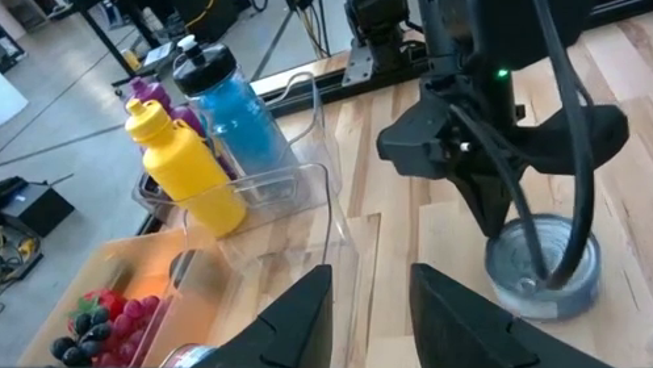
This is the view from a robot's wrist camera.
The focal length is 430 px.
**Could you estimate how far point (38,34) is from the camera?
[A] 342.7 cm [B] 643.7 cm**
B

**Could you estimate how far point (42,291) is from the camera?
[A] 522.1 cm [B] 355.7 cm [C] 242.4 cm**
C

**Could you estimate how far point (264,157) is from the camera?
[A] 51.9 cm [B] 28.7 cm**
A

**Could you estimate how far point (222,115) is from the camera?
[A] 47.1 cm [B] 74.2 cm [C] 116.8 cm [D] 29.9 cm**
A

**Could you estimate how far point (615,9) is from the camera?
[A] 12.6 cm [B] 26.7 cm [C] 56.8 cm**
C

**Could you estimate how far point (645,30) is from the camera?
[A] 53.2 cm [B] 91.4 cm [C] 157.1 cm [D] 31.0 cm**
A

